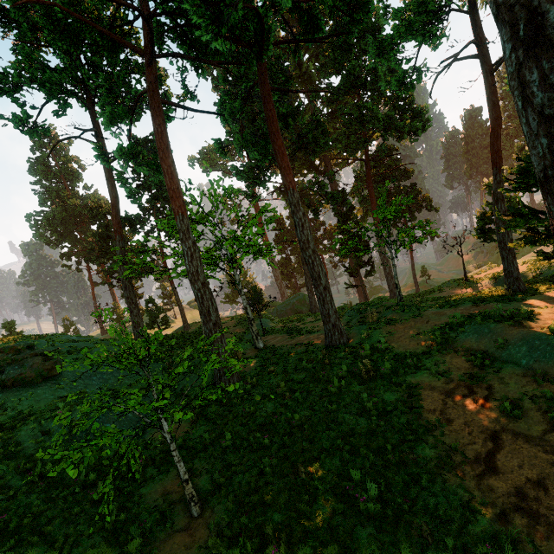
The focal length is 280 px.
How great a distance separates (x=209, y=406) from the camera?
12.6 metres

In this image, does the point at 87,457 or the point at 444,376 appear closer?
the point at 87,457

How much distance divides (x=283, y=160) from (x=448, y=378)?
12903 mm

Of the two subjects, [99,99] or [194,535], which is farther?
[99,99]

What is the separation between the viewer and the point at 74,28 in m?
15.0

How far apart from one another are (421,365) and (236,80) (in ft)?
97.8

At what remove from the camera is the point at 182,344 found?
22.5 meters

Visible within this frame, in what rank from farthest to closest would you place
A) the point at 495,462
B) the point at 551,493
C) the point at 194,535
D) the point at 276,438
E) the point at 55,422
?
the point at 276,438, the point at 194,535, the point at 495,462, the point at 551,493, the point at 55,422

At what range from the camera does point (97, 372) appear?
1466 centimetres

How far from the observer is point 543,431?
6.39m

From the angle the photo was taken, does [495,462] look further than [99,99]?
No

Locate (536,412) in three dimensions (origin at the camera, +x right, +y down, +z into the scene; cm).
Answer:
(652, 340, 696)

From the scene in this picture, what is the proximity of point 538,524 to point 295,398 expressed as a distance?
7.44 meters

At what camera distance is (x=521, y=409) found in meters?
7.02

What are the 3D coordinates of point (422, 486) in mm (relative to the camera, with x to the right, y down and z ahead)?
(3147, 4510, 5977)

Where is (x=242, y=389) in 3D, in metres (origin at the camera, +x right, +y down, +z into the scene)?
(-1.62, 5.31, 13.11)

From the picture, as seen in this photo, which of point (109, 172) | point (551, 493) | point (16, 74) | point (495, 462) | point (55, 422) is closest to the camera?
point (55, 422)

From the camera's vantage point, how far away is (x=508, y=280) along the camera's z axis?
17.2 m

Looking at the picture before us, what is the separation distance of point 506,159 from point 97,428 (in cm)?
8595

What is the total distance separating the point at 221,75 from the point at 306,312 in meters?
30.1

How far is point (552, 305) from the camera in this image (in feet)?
40.8

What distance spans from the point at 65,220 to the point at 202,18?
5749 centimetres

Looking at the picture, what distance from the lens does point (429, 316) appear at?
1484 cm
